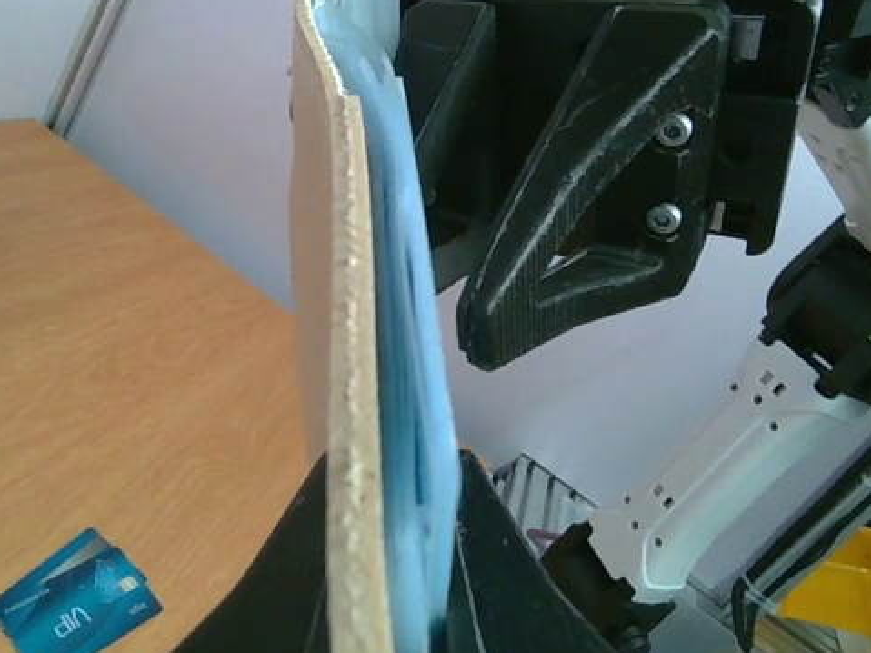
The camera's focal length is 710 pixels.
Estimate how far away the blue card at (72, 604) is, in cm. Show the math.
True span ≈ 6.2 cm
Edges: (42, 565), (104, 646)
Apparent span = √((104 - 42)² + (646 - 565)²) = 102 px
Depth = focal length · true span / apparent span = 710 · 6.2 / 102 = 43.2 cm
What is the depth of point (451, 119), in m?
0.152
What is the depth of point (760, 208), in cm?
17.0
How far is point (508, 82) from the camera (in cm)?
17.2
